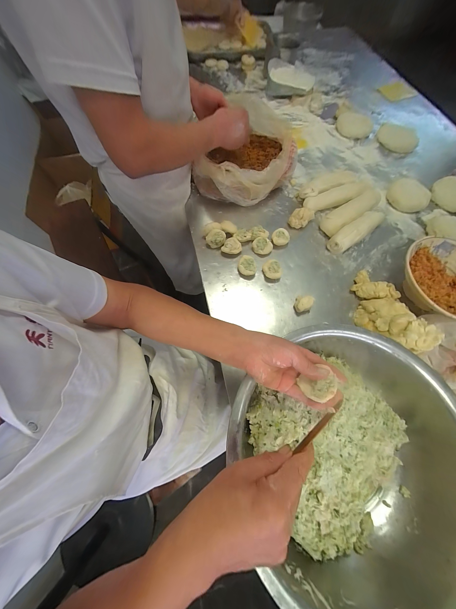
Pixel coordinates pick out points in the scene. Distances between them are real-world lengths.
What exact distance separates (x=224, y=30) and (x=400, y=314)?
1.506 meters

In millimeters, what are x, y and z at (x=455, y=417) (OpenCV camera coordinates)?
(354, 176, 299)

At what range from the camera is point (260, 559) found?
177mm

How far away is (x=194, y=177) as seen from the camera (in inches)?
24.12

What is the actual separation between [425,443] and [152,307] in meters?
0.579

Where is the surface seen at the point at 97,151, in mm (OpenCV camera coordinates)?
(-289, -339, 427)

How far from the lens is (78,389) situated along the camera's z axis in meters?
0.185

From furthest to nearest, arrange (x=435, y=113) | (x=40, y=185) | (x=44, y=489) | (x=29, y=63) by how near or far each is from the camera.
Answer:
1. (x=40, y=185)
2. (x=435, y=113)
3. (x=29, y=63)
4. (x=44, y=489)

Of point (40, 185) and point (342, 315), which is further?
point (40, 185)

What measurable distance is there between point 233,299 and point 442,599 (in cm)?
52.6

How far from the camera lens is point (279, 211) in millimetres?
604

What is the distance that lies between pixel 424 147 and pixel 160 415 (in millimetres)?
1156

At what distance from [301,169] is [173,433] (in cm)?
87.1

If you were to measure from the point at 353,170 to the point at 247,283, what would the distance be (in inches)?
21.50

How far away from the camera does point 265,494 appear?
0.181m

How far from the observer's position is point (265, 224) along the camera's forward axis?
58.6cm

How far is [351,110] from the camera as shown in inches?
28.60

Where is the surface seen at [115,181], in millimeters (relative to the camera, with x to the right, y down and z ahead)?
(-289, -314, 491)

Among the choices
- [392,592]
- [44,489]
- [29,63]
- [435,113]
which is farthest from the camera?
[435,113]

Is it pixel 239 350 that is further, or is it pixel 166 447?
pixel 166 447

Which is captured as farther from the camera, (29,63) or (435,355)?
(435,355)

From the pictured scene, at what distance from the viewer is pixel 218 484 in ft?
0.661

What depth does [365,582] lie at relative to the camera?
0.269m
